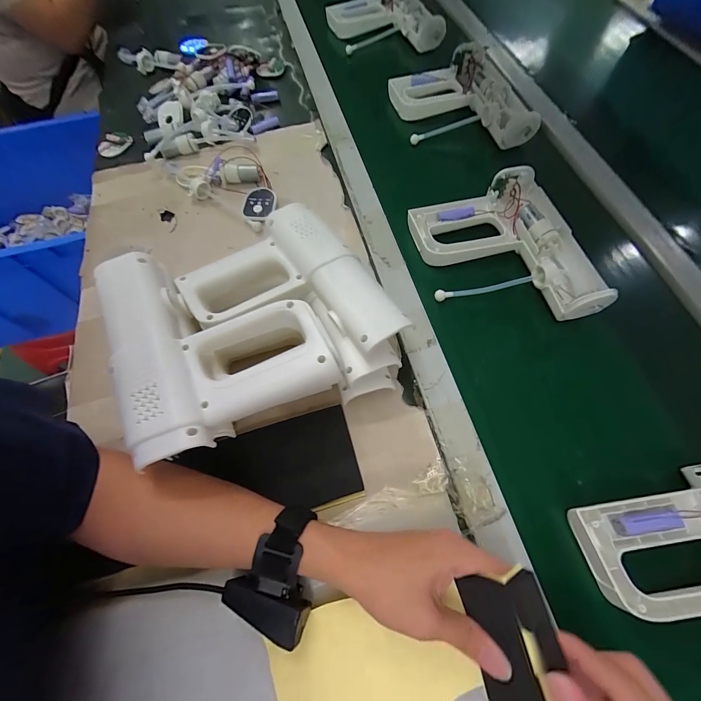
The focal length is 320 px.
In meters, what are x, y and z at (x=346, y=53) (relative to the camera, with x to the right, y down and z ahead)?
(-0.008, -0.625, 0.682)

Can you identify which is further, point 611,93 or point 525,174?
point 611,93

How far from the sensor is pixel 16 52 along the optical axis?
735 millimetres

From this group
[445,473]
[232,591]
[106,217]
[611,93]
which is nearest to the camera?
[232,591]

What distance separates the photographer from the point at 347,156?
61.6cm

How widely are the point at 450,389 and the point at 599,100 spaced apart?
2.733ft

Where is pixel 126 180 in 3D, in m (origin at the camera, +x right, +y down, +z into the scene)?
(-0.378, -0.286, 0.545)

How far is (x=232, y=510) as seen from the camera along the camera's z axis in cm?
27.1

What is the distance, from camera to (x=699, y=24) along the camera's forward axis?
1.976 ft

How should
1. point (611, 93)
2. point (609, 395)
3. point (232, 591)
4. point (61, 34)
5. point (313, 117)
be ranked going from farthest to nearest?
point (61, 34) → point (611, 93) → point (313, 117) → point (609, 395) → point (232, 591)

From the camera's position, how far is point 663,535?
0.922 feet

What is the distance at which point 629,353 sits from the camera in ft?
1.352

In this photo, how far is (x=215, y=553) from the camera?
26.3 cm

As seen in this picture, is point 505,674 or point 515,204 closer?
point 505,674

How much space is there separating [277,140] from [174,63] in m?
0.296

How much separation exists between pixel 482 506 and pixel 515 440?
0.204 meters

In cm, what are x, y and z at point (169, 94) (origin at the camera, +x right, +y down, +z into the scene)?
(-33.6, -47.4, 60.0)

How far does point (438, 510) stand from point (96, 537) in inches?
11.76

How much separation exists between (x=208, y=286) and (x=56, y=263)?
0.447 meters

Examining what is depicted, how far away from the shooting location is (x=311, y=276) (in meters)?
0.342

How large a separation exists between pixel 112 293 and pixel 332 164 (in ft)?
1.266

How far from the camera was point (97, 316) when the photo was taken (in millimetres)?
434
